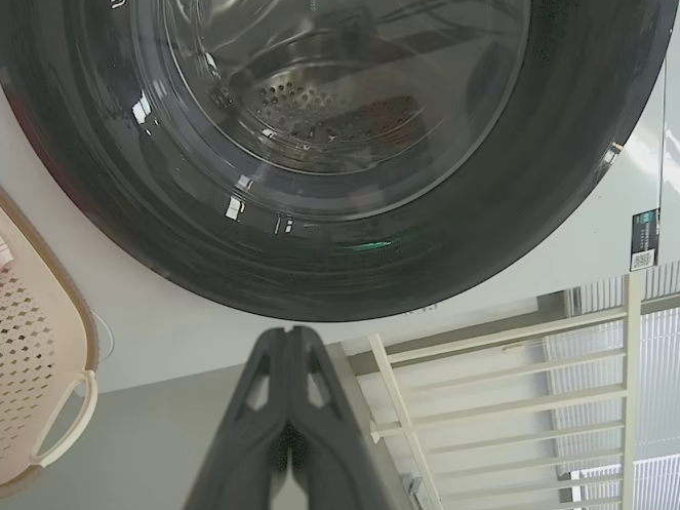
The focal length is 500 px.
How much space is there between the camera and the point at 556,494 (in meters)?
2.437

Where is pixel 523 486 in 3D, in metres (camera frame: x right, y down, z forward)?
(0.882, 1.115, 2.367)

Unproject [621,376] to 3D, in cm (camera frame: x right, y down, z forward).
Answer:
(107.9, 47.0, 194.8)

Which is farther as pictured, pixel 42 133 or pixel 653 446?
pixel 653 446

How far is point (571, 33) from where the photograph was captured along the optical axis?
372 mm

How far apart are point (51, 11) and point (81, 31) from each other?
0.073ft

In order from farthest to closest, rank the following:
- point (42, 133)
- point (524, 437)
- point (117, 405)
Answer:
point (524, 437) → point (117, 405) → point (42, 133)

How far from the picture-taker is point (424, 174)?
1.482 ft

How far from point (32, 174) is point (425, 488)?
93.74 inches

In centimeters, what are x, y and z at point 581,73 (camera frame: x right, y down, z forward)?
(17.5, -13.1, 38.2)

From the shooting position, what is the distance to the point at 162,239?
44.5 centimetres

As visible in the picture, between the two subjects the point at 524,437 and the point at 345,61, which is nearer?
the point at 345,61

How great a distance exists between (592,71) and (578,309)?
5.368 feet

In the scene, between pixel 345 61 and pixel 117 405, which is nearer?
pixel 345 61

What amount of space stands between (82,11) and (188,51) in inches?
3.61

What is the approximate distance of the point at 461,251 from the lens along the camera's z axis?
0.451m

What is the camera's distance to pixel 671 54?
0.406m

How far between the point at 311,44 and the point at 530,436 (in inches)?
82.61

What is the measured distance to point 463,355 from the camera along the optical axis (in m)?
2.001

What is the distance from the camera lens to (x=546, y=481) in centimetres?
239.2

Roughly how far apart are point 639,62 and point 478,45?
0.364ft

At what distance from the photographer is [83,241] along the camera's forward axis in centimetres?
48.9

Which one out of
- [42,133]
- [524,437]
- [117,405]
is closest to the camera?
[42,133]
